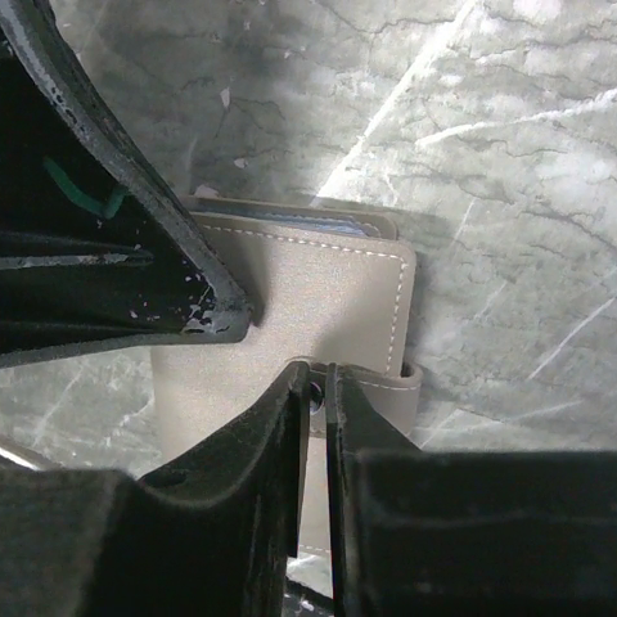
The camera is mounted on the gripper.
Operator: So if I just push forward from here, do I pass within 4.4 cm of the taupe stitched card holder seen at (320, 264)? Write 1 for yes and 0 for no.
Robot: 1
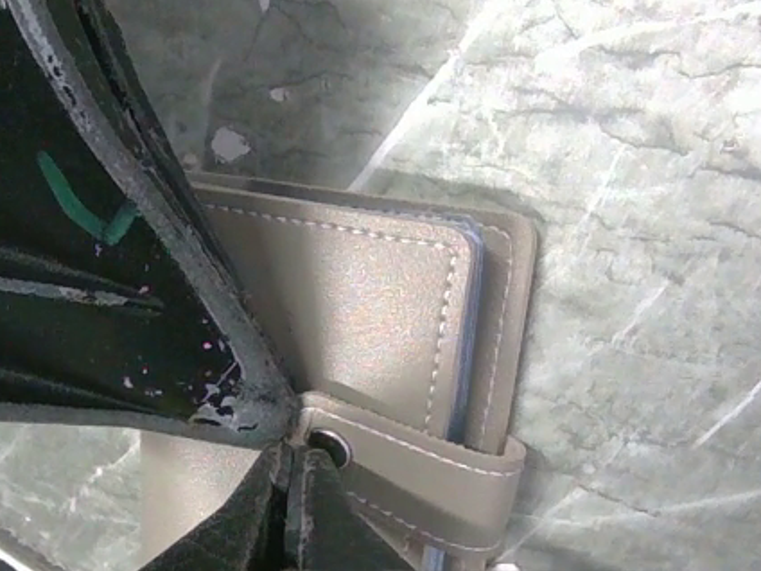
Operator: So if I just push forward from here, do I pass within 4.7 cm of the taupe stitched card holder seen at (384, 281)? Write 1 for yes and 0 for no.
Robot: 1
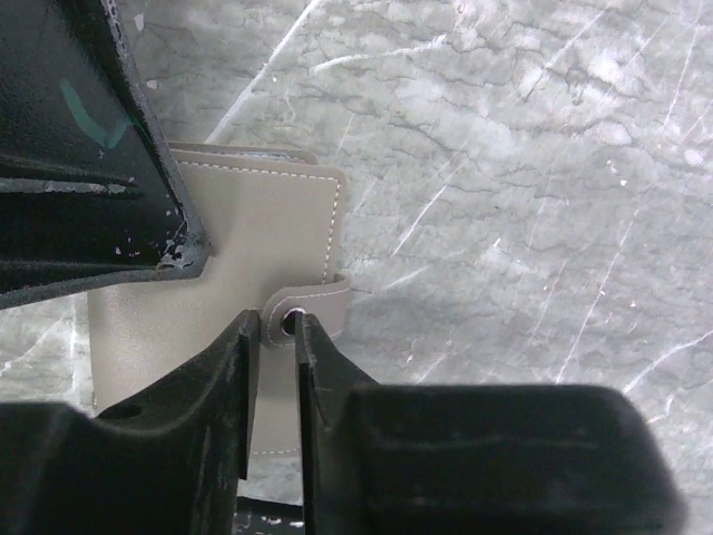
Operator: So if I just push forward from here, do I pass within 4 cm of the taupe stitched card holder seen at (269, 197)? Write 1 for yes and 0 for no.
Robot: 1
